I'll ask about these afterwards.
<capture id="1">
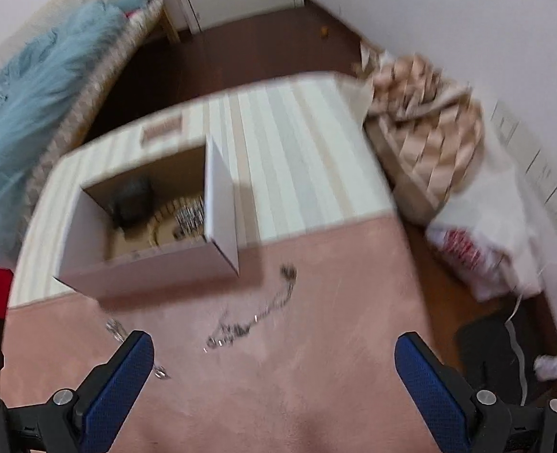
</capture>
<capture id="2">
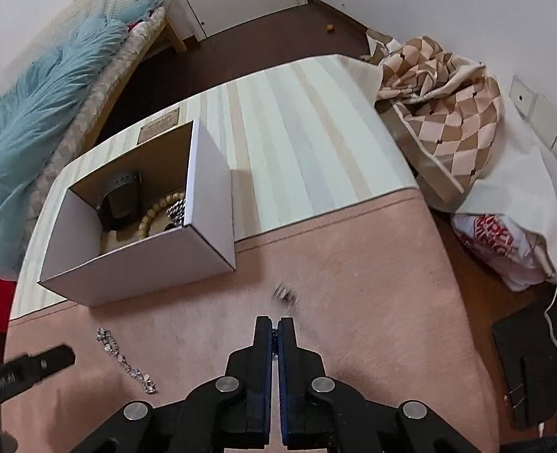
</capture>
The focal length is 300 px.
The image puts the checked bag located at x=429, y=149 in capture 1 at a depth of 63.0 cm.
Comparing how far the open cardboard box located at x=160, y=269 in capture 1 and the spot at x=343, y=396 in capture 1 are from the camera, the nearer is the spot at x=343, y=396 in capture 1.
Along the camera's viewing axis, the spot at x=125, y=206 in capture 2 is 27.7 cm out.
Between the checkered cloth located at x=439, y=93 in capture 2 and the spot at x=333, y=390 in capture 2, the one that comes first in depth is the spot at x=333, y=390 in capture 2.
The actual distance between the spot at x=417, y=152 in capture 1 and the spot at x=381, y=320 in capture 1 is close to 54.4 cm.
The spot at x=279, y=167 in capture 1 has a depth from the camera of 33.6 cm.
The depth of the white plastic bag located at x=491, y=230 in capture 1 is 48.2 cm.
